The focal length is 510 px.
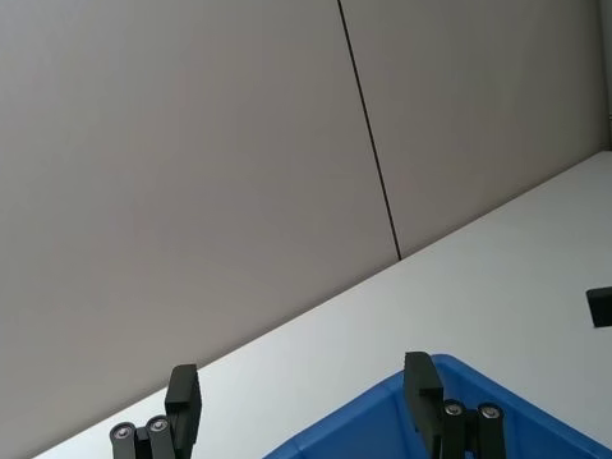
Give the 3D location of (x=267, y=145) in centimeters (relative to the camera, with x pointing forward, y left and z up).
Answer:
(54.9, 4.2, 9.3)

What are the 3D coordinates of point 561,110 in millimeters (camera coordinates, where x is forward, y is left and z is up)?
(754, -376, 176)

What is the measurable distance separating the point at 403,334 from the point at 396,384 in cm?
17.3

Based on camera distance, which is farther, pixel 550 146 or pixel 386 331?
pixel 550 146

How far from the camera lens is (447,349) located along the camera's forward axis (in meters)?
0.481

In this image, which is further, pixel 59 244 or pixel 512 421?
pixel 59 244

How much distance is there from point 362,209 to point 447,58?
222 millimetres

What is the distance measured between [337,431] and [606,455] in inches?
5.72

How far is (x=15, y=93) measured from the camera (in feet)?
1.379

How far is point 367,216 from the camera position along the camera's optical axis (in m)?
0.634

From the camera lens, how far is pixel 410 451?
364 millimetres

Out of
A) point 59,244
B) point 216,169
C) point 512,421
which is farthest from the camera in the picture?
point 216,169

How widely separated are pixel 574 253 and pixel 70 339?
0.538 m

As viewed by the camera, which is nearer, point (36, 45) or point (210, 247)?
point (36, 45)

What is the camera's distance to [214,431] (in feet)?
1.494

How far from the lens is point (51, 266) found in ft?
1.501

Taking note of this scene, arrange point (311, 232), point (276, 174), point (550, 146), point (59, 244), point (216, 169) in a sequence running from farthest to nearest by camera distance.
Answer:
point (550, 146) > point (311, 232) > point (276, 174) > point (216, 169) > point (59, 244)

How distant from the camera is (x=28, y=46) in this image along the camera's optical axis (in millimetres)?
418

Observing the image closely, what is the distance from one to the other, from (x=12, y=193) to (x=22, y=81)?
0.100m

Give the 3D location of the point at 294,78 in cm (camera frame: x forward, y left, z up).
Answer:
(54.9, 1.3, 16.7)

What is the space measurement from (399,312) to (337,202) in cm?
14.6

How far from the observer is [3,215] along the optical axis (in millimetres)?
428

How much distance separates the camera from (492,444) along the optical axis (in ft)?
0.499
